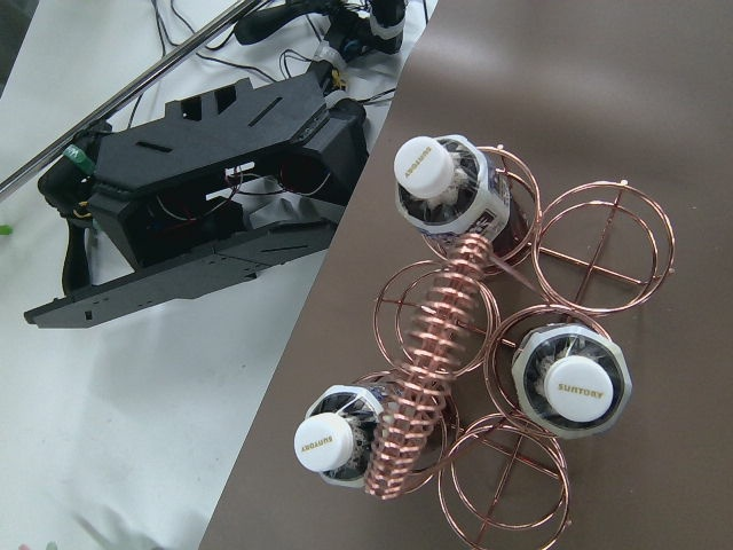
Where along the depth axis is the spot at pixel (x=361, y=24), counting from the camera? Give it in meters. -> 0.614
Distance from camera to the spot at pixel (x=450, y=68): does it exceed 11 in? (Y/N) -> Y
